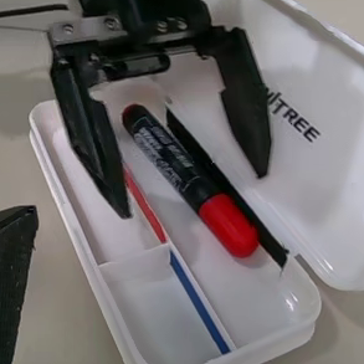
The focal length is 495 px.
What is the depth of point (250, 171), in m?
0.257
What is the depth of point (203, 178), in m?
0.256
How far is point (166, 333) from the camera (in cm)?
21.0
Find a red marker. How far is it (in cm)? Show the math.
Location: (189, 183)
Opposite edges: (176, 192), (201, 171)
Apparent span = sqrt((201 - 176)^2 + (192 - 171)^2) = 33 px
Physical span ≈ 1.7 cm
Depth = focal length * physical span / apparent span = 495 * 1.7 / 33 = 25.5 cm
